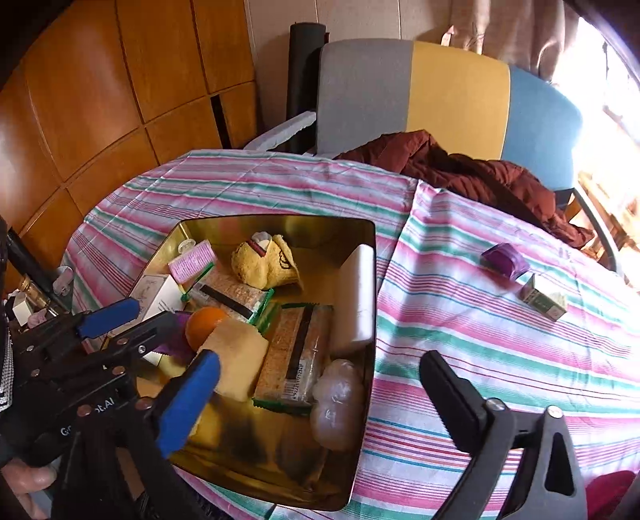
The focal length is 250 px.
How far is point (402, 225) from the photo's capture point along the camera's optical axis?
335 mm

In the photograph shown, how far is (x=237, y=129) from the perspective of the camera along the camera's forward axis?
1.07 meters

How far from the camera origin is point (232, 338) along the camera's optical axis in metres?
0.18

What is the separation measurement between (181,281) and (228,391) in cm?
17.8

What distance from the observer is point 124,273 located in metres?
0.33

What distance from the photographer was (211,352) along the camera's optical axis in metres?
0.10

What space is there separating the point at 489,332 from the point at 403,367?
0.11 m

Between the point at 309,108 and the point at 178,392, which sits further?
the point at 309,108

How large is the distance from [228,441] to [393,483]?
0.492ft

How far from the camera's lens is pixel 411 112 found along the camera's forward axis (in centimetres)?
70.4

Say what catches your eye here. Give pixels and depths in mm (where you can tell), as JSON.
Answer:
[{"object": "purple tape roll", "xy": [505, 259], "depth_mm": 258}, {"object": "yellow plush toy", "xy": [265, 260], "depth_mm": 262}, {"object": "brown jacket", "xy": [459, 164], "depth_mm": 459}, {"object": "gold metal tin", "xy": [362, 232], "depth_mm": 277}, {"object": "striped tablecloth", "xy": [459, 320], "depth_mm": 235}, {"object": "small green box", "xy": [544, 300]}]

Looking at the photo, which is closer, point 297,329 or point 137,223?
point 297,329

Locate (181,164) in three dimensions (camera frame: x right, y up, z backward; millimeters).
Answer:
(-424, 357, -612)

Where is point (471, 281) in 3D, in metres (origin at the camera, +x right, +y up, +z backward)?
(0.191, -0.001, -0.267)

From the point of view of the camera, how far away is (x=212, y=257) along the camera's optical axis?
0.30 meters

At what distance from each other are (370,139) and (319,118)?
237 mm

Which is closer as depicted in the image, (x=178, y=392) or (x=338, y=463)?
(x=178, y=392)

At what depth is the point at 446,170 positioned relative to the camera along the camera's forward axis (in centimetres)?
47.9
